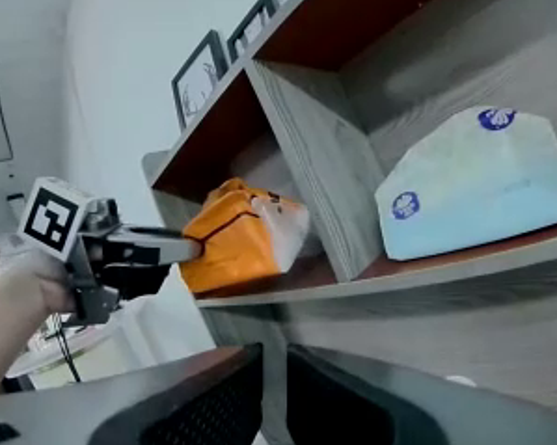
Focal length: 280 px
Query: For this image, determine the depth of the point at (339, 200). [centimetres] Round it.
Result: about 23 cm
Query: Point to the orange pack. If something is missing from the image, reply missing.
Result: (239, 233)
